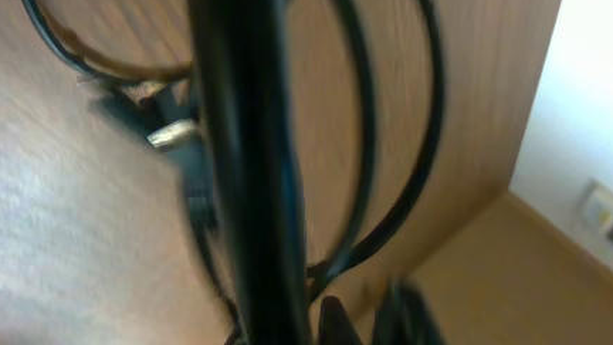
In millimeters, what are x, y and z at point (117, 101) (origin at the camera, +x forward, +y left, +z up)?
(271, 112, 42)

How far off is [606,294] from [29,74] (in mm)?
973

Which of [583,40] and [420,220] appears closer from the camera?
[583,40]

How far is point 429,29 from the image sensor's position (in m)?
0.387

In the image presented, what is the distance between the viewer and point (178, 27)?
26.2 cm

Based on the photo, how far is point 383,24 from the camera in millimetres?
372

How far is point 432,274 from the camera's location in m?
0.955

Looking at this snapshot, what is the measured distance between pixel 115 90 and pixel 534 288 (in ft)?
2.876

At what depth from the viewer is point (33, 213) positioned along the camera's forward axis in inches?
11.34

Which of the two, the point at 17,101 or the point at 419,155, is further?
the point at 419,155

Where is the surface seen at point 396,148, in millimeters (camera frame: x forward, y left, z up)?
(532, -104, 28)

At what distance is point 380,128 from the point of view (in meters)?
0.481

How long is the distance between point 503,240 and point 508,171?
152mm

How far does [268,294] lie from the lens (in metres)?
0.074

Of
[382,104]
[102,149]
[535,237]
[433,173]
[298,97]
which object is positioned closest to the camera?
[102,149]

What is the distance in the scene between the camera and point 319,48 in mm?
346

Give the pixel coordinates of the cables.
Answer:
(362, 115)

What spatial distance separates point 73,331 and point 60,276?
0.083 m
